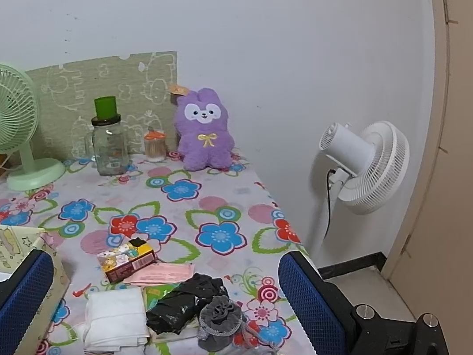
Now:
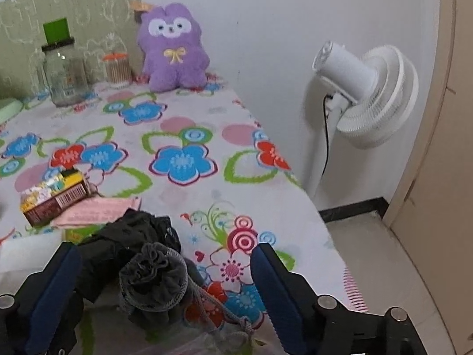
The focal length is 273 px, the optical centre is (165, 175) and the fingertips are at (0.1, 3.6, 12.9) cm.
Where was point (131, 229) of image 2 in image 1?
[202, 287]
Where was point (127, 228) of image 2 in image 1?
[200, 287]
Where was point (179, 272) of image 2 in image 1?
[238, 312]
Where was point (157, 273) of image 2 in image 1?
[227, 312]
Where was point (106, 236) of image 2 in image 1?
[188, 292]
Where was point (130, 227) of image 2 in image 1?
[201, 285]
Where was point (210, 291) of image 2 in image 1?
[250, 325]
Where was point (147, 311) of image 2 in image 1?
[218, 335]
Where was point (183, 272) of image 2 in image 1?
[240, 312]
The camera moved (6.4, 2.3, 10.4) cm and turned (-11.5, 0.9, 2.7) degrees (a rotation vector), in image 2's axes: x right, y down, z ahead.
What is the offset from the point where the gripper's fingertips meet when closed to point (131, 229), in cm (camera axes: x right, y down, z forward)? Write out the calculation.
Match in image 1: (202, 287)
Lens distortion: too large to triangulate
Depth by eye ≈ 18.4 cm
Right of the camera = (x − centre x) × depth / focal length = (131 − 165) × 18.4 / 273 = -2.3 cm
Down from the camera = (y − centre y) × depth / focal length = (229 − 175) × 18.4 / 273 = 3.6 cm
From the fingertips = (right, down, depth) − fingertips = (-2.3, 3.6, 18.4) − (0.1, 3.6, 12.9) = (-2.4, 0.0, 5.5) cm
Is that point where the fingertips would close? no
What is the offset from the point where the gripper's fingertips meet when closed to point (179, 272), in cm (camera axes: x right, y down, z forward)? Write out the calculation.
Match in image 1: (238, 312)
Lens distortion: too large to triangulate
Depth by eye ≈ 15.0 cm
Right of the camera ≈ 0.8 cm
Down from the camera ≈ 5.6 cm
From the fingertips = (right, down, depth) − fingertips = (0.8, 5.6, 15.0) − (0.1, 3.6, 12.9) = (0.7, 2.0, 2.1) cm
Is that point where the fingertips would close? no
